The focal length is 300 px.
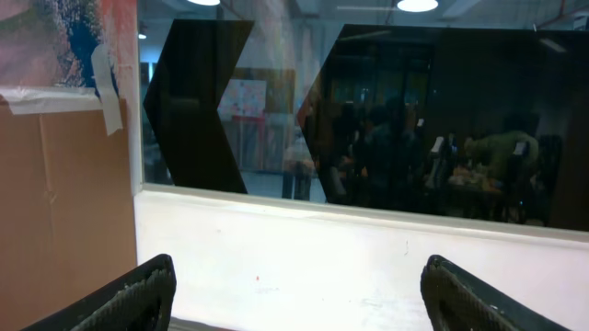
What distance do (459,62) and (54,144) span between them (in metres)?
0.812

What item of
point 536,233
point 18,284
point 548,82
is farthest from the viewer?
point 536,233

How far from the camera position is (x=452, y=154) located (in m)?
0.652

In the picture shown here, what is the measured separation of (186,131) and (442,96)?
0.612m

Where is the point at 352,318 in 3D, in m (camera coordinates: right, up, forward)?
(0.141, -0.388, 0.753)

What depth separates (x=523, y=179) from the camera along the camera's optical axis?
2.082 feet

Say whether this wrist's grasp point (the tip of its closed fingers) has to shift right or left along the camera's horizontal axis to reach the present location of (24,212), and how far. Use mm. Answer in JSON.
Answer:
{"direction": "left", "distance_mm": 466}

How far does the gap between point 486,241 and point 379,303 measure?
28.7 cm

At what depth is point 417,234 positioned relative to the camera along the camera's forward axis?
2.238ft

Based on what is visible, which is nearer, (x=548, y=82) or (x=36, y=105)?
(x=36, y=105)

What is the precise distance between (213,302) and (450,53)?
2.765 feet

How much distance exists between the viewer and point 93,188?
65.1 centimetres

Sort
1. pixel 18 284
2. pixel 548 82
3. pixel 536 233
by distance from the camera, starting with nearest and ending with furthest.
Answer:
pixel 18 284 < pixel 548 82 < pixel 536 233

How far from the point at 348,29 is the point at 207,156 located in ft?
1.487

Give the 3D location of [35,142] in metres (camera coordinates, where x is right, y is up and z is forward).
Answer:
(-0.456, 0.040, 0.516)

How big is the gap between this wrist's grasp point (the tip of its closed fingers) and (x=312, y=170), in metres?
0.626

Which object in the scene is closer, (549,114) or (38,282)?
(38,282)

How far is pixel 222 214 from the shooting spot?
758mm

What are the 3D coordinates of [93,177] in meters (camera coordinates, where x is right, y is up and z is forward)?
(-0.444, -0.027, 0.649)

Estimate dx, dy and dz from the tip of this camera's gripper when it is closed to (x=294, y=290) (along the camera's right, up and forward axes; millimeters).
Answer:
(-2, -286, 670)

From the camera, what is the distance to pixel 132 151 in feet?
2.506

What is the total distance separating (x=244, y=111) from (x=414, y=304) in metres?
0.624

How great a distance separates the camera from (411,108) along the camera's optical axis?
0.650 meters

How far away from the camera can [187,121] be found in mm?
762

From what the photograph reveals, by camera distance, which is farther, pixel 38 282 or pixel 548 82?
pixel 548 82

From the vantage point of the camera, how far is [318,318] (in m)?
0.769

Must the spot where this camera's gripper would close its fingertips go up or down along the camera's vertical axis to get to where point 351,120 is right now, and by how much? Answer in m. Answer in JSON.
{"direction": "up", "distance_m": 0.135}
